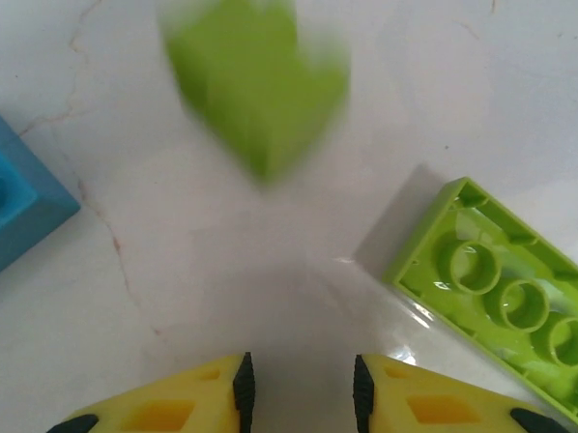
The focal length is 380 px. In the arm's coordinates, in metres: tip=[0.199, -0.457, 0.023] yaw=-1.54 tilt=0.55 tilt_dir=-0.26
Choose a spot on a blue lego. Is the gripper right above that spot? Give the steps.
Blue lego: at (29, 203)
Going straight down, the gripper lands at: (301, 369)
Error right in the image ≈ -0.056 m
Error up in the image ≈ 0.039 m
Image right, in the arm's axes = (cos(yaw), sin(yaw)) = (cos(-1.54), sin(-1.54)) = (0.031, -1.000)
Image up, in the arm's axes = (-sin(yaw), cos(yaw)) = (1.000, 0.031)
Move = error right × image right + error up × image up = -0.056 × (0.031, -1.000) + 0.039 × (1.000, 0.031) = (0.037, 0.057) m
New position = tip + move = (0.199, -0.457) + (0.037, 0.057) = (0.236, -0.400) m
Distance to move = √(0.037² + 0.057²) = 0.068 m
Lined up (within 0.02 m)? 0.068 ≥ 0.02, so no
